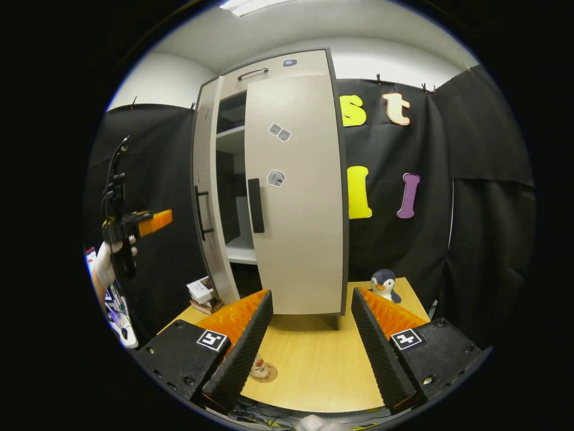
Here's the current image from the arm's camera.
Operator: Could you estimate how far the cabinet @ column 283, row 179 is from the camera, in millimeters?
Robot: About 427 mm
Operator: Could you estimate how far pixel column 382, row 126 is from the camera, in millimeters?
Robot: About 760 mm
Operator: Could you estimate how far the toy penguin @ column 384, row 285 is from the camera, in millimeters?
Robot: About 473 mm
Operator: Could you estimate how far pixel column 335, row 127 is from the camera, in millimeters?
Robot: About 391 mm
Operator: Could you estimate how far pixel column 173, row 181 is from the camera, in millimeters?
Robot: About 961 mm
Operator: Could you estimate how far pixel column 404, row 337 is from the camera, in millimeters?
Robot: About 52 mm
